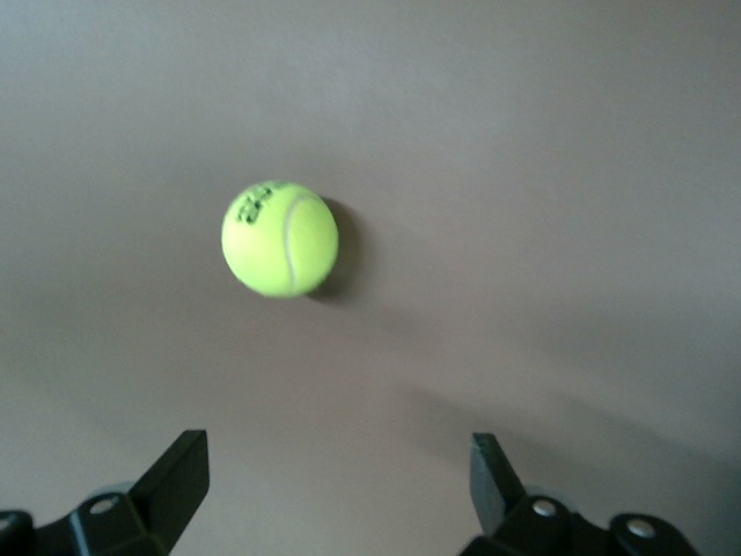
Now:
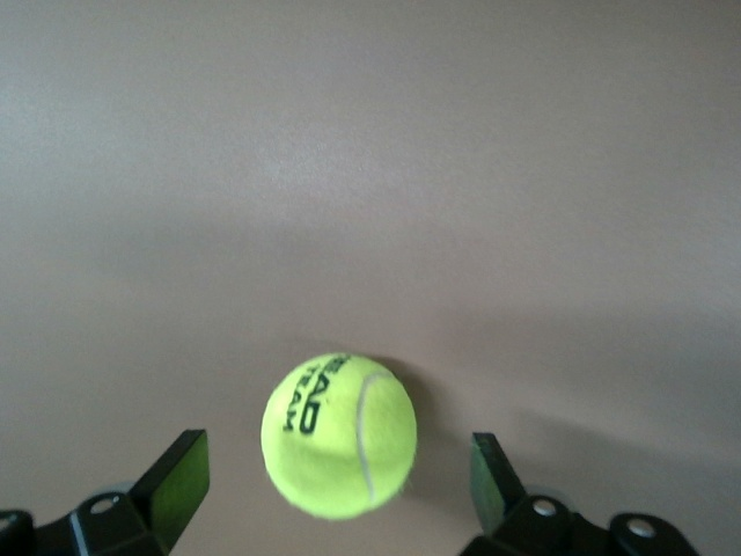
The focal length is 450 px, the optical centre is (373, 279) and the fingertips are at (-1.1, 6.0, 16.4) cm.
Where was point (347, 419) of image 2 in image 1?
[279, 217]
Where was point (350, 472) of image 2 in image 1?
[277, 251]
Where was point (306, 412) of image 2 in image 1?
[252, 210]
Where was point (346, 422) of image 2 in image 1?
[278, 218]
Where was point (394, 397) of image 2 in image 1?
[317, 211]
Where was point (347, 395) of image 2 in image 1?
[283, 203]
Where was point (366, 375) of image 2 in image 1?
[300, 194]
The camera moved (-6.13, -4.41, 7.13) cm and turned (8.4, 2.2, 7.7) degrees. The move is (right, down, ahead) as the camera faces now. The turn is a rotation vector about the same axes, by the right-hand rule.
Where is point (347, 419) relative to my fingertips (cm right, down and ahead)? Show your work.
Same point in image 1: (279, 217)
Lens distortion: small
Without the rotation = (279, 217) rotated by (-8.4, -2.2, -7.7) degrees = (259, 297)
Parallax in y = 297 - 419 = -122 px
Pixels from centre = 297 - 279 = 18 px
Depth = (focal length · move down - pixels from centre · move ahead) / parallax = (450 · (-4.41) - 18 · 7.13) / (-122) = (-1984.5 - 128.34) / (-122) = -2112.84 / (-122) = 17.3 cm
Right of the camera = (x - centre x) · depth / focal length = (347 - 373) · 17.3 / 450 = -1.0 cm
Down from the camera = (y - centre y) · depth / focal length = (419 - 279) · 17.3 / 450 = 5.4 cm
Offset = (right, down, depth) - fingertips = (-1.0, 5.4, 17.3) - (-1.1, 6.0, 16.4) = (0.1, -0.6, 0.9) cm
Between the fingers? maybe
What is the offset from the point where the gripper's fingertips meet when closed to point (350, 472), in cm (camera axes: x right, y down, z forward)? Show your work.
Same point in image 1: (277, 251)
Lens distortion: small
Without the rotation = (277, 251) rotated by (-8.4, -2.2, -7.7) degrees = (260, 331)
Parallax in y = 331 - 472 = -141 px
Pixels from centre = 331 - 279 = 52 px
Depth = (focal length · move down - pixels from centre · move ahead) / parallax = (450 · (-4.41) - 52 · 7.13) / (-141) = (-1984.5 - 370.76) / (-141) = -2355.26 / (-141) = 16.7 cm
Right of the camera = (x - centre x) · depth / focal length = (350 - 373) · 16.7 / 450 = -0.9 cm
Down from the camera = (y - centre y) · depth / focal length = (472 - 279) · 16.7 / 450 = 7.2 cm
Offset = (right, down, depth) - fingertips = (-0.9, 7.2, 16.7) - (-1.1, 6.0, 16.4) = (0.2, 1.2, 0.3) cm
Between the fingers? maybe
